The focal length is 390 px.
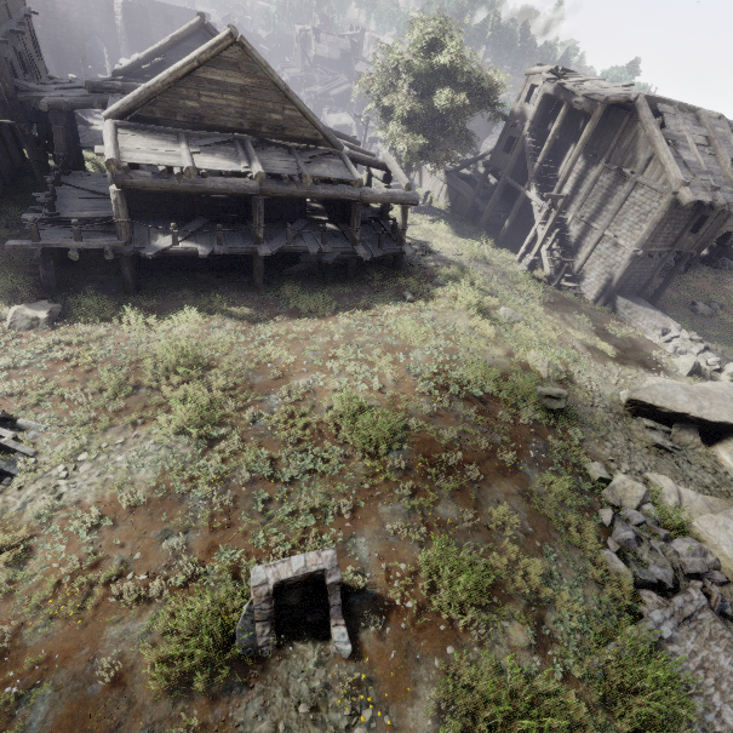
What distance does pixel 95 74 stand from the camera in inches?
1540

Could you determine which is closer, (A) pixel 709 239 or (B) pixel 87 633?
(B) pixel 87 633

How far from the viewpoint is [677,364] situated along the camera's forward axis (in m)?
18.0

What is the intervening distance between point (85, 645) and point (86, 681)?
545 mm

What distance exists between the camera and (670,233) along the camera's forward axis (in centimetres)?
2079

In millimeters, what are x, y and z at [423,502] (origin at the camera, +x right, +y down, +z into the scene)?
(1220, 2913, 8218)

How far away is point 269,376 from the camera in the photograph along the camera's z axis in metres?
11.8

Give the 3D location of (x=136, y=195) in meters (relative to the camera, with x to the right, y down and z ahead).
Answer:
(-8.64, -6.39, 14.77)

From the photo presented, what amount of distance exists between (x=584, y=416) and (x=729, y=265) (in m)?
38.9

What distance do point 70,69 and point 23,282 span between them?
42328 mm

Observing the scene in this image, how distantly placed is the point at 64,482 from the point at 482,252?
22445 millimetres

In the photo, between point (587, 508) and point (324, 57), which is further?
point (324, 57)

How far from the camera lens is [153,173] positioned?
13.1 metres

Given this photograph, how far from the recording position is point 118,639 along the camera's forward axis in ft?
18.9

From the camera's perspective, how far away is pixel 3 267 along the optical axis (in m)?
13.1

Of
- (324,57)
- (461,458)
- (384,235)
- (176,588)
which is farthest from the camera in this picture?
(324,57)

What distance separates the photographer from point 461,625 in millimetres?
6382

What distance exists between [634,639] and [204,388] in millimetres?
11111

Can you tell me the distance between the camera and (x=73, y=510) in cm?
762

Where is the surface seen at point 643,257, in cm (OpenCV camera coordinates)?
(1519, -594, 2123)

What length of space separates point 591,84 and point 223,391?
24.9 metres

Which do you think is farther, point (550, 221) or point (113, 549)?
point (550, 221)

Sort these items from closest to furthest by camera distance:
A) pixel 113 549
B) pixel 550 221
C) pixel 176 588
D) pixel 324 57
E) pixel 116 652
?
1. pixel 116 652
2. pixel 176 588
3. pixel 113 549
4. pixel 550 221
5. pixel 324 57
